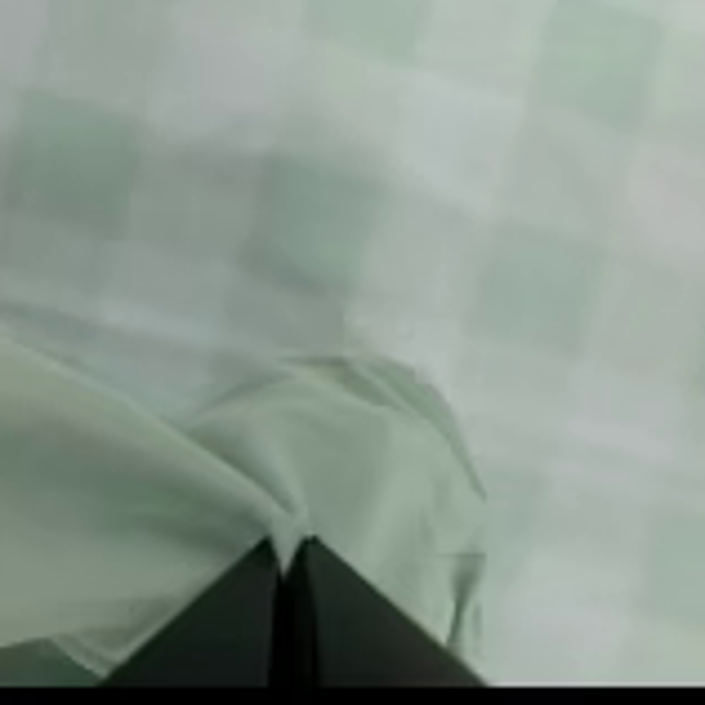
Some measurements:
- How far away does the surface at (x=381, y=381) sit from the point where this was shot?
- 34.6 cm
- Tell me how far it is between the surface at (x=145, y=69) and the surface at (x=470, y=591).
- 20.5 cm
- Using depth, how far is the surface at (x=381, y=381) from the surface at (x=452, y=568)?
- 6.8 cm
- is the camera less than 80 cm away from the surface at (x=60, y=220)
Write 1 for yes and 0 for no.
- 1
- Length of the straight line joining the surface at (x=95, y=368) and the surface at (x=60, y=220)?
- 5.0 cm
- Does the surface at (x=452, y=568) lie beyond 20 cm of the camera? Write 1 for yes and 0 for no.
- 1
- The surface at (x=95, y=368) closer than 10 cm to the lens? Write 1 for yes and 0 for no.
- 0
